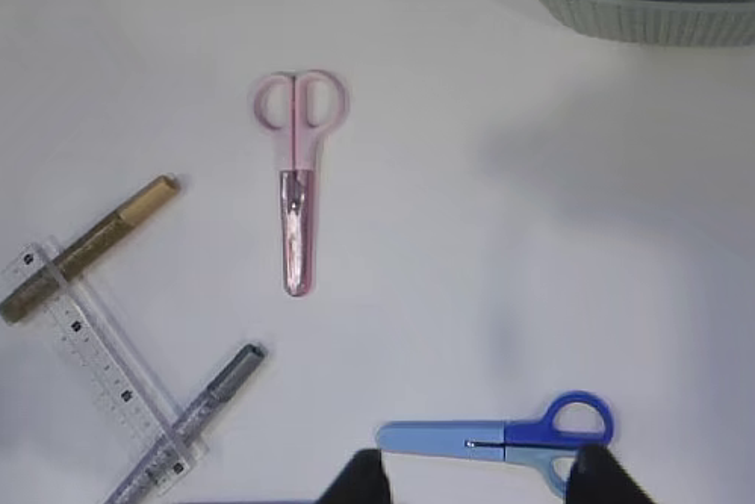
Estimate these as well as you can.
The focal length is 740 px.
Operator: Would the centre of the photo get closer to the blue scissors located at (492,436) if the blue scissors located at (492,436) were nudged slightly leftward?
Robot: yes
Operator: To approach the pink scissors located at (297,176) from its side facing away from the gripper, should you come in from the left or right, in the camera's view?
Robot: left
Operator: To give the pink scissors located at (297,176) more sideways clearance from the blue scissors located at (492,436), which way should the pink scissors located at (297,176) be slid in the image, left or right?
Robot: left
